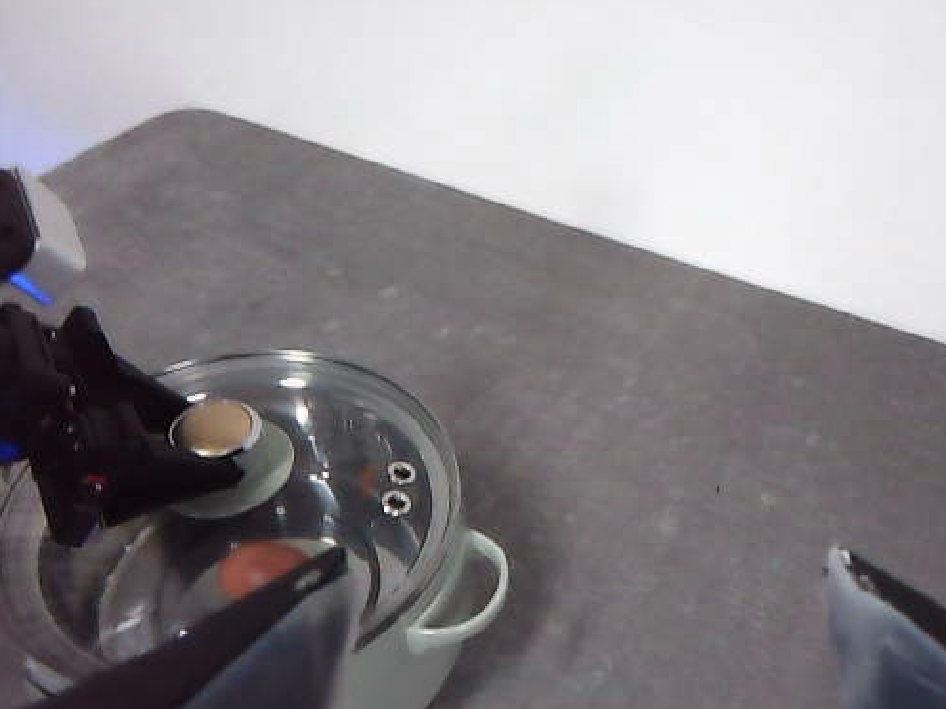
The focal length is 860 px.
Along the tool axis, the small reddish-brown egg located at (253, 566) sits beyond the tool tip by 31.7 centimetres.
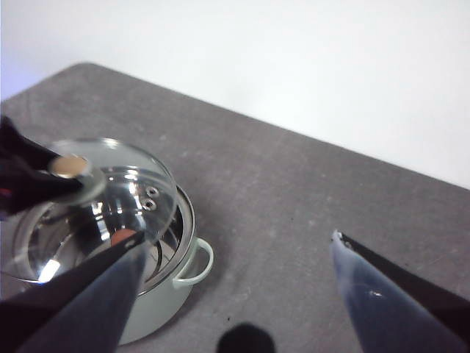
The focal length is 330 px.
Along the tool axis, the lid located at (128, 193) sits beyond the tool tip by 35.6 centimetres.
